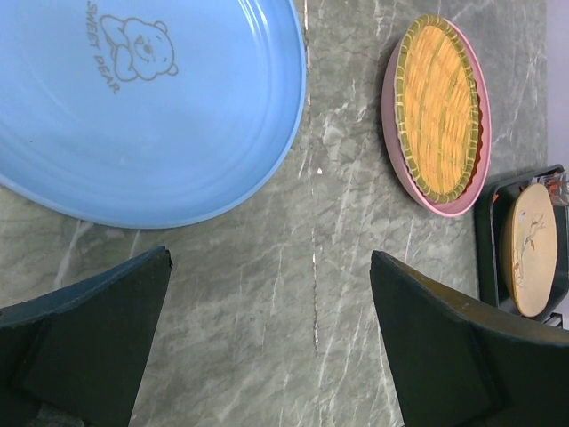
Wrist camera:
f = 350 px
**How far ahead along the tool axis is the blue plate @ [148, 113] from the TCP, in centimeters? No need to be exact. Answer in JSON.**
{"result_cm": 8}

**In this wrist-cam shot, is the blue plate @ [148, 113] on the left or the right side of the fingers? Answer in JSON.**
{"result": "left"}

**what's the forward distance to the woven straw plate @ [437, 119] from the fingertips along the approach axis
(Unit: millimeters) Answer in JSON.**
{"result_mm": 229}

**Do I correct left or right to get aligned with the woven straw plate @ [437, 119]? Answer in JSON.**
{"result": "right"}

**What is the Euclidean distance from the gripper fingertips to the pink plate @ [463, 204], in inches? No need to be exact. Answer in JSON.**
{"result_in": 12}

